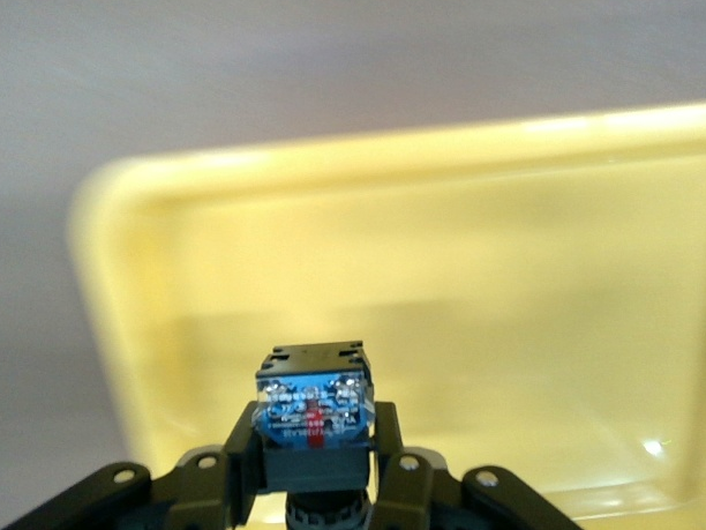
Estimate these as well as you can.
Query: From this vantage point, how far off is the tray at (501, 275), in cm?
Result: Its depth is about 22.8 centimetres.
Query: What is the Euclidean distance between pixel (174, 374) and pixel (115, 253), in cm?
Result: Best guess: 7.0 centimetres.
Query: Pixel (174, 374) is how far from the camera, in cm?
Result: I'd say 22.6 centimetres.
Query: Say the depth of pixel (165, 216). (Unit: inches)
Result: Approximately 8.2 inches.
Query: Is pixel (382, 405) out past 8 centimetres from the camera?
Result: yes
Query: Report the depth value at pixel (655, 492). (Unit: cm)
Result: Approximately 27.1 centimetres.
